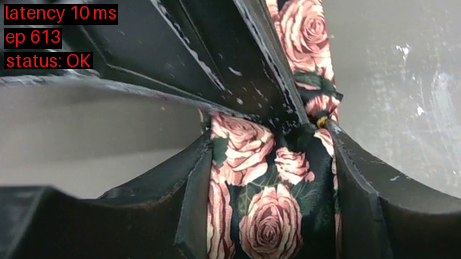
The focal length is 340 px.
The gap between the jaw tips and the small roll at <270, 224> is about 5.0 cm.
